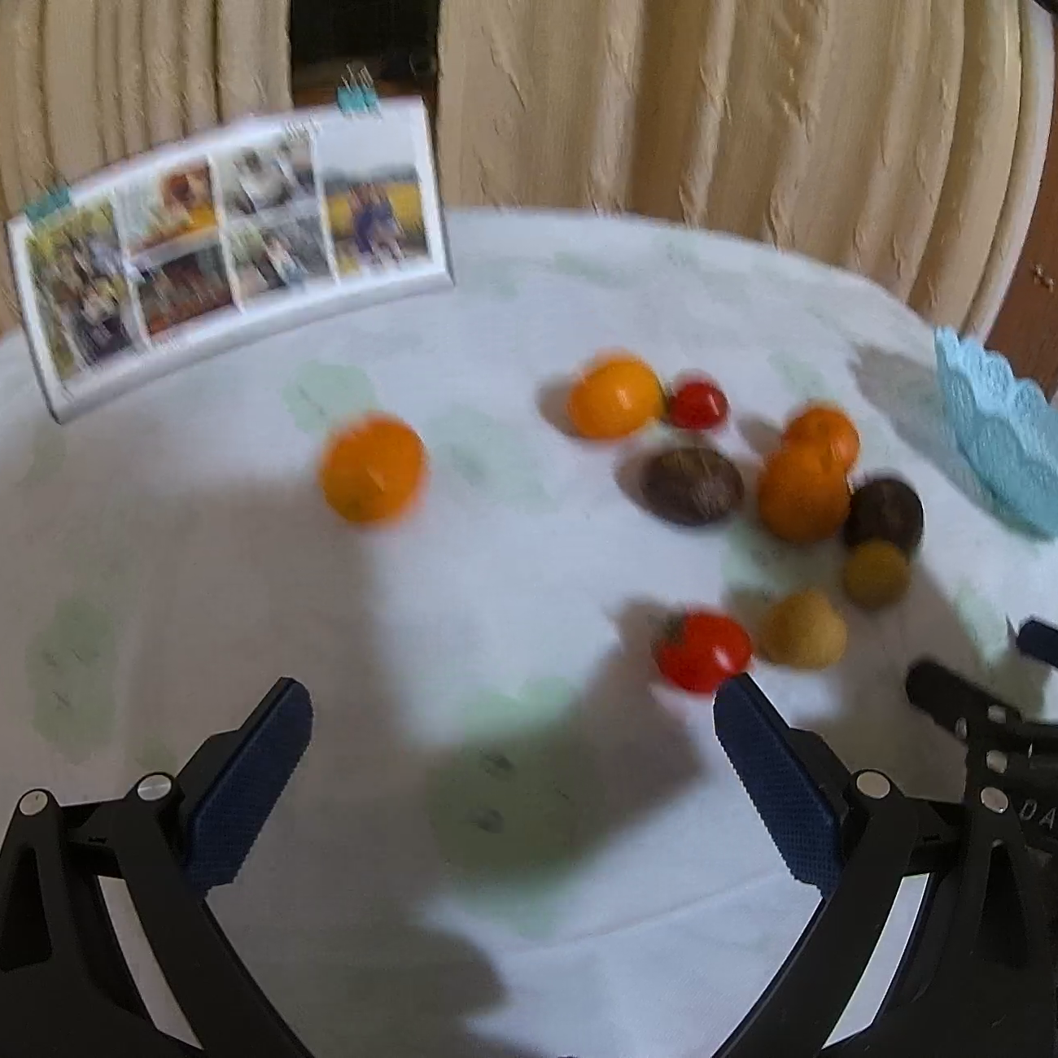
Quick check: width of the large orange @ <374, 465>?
Maybe 0.036 m.
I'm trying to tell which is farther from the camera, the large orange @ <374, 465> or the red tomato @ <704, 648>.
The large orange sits farther back.
